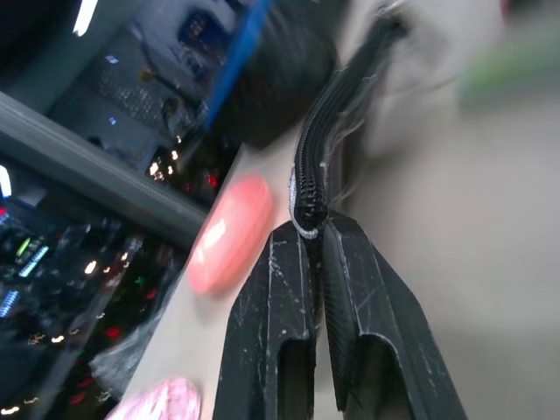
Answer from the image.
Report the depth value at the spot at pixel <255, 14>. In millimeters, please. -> 394 millimeters
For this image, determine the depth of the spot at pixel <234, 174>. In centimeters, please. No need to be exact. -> 63 centimeters
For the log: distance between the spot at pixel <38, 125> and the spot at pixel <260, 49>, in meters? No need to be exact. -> 0.59 meters
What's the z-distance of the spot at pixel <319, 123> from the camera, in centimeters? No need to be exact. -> 10 centimeters
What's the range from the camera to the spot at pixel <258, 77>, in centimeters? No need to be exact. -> 40 centimeters
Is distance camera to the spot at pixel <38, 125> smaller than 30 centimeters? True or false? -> False
